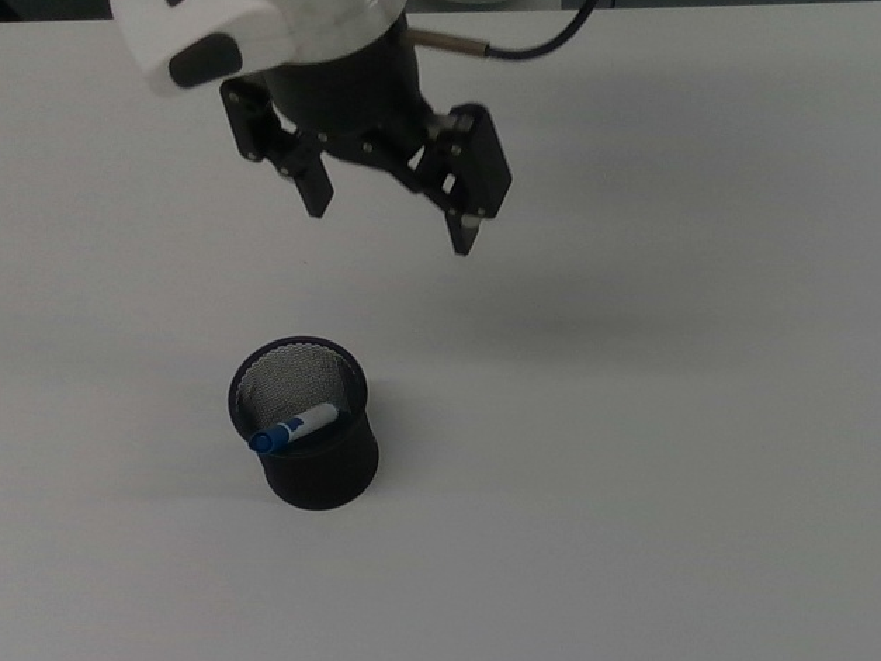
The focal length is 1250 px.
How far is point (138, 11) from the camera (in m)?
0.539
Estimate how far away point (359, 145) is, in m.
0.636
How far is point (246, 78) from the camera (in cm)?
64.7
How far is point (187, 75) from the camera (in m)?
0.543
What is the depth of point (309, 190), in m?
0.712
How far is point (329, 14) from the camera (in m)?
0.536
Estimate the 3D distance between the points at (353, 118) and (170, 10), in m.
0.097
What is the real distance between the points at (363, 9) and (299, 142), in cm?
12.9
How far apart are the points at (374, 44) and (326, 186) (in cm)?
16.8
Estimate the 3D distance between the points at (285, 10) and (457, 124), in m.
0.115
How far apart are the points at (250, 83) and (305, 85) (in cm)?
8.5
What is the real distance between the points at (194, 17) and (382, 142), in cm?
12.9
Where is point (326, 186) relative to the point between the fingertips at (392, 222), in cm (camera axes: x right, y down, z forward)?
-3.9, -2.2, 0.3
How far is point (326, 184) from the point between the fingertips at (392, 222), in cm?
4.5
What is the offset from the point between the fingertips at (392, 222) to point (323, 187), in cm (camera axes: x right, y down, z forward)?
-4.0, -2.1, 0.2
